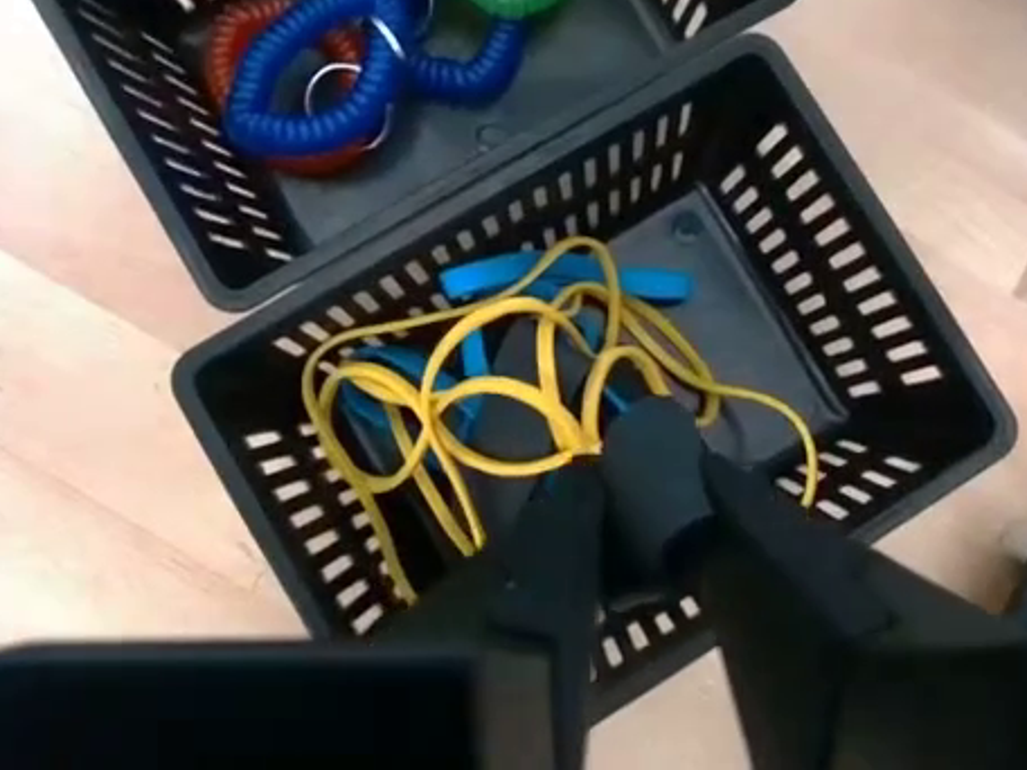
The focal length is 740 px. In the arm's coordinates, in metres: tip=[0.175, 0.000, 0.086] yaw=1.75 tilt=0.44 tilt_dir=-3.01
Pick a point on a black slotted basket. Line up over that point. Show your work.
Black slotted basket: at (859, 347)
Going straight down, the gripper lands at: (658, 486)
Gap right in the picture ≈ 0.063 m
Gap up in the picture ≈ 0.030 m
Picture right, in the arm's axes = (cos(yaw), sin(yaw)) = (cos(1.75), sin(1.75)) = (-0.178, 0.984)
Picture up, in the arm's axes = (-sin(yaw), cos(yaw)) = (-0.984, -0.178)
Move = gap right · picture right + gap up · picture up = 0.063 · (-0.178, 0.984) + 0.030 · (-0.984, -0.178) = (-0.041, 0.057) m
Goal = tip + move = (0.175, 0.000) + (-0.041, 0.057) = (0.134, 0.057) m
Distance to move = √((-0.041)² + 0.057²) = 0.070 m
Already lined up (within 0.02 m)? 0.070 ≥ 0.02, so no
